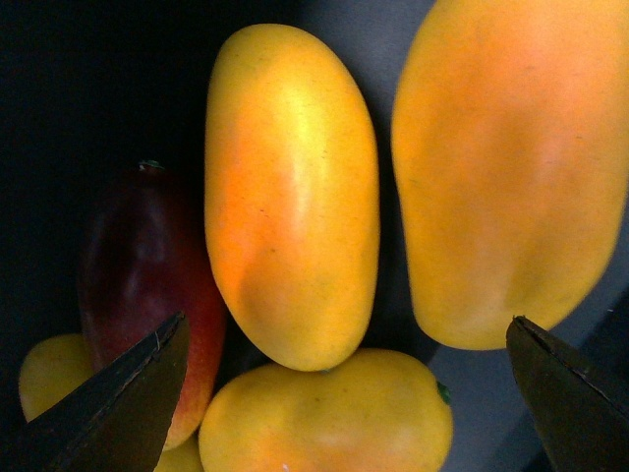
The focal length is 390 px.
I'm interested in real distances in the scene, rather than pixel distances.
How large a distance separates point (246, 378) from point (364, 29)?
136 mm

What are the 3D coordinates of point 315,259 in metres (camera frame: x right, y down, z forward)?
(0.000, 0.005, 0.112)

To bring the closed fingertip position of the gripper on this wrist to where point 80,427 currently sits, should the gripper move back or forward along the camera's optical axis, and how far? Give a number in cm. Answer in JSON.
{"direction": "back", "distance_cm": 3.8}

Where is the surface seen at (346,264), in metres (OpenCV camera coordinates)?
(0.009, 0.007, 0.116)

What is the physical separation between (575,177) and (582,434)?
0.182 ft

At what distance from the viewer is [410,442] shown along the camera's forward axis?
13.0cm

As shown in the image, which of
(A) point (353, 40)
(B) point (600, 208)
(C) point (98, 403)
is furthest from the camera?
(A) point (353, 40)

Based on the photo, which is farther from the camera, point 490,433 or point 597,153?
point 490,433

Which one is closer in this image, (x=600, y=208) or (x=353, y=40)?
(x=600, y=208)

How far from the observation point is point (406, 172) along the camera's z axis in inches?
4.49

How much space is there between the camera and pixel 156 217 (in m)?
0.134

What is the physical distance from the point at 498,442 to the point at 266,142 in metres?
0.162

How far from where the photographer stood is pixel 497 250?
0.101m

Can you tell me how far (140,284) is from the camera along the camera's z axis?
0.133 meters

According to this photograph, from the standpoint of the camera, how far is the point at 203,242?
14.3 cm

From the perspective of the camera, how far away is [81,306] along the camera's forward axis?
0.142 m

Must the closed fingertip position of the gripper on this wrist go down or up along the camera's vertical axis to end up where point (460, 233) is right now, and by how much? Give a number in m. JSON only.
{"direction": "up", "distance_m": 0.024}

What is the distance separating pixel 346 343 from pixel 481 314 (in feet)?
0.142

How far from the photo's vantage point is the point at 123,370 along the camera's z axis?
0.075 meters

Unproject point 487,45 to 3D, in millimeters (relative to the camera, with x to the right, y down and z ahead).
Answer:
(39, -44, 88)

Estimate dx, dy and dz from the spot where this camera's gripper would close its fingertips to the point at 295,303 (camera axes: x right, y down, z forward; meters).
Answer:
(-0.014, -0.004, 0.018)

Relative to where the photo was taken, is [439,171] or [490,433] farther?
[490,433]

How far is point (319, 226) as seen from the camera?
0.361ft

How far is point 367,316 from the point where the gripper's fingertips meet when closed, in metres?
0.034

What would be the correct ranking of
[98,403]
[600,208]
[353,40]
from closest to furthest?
[98,403] < [600,208] < [353,40]

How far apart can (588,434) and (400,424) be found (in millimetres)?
66

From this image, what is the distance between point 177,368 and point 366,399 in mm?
70
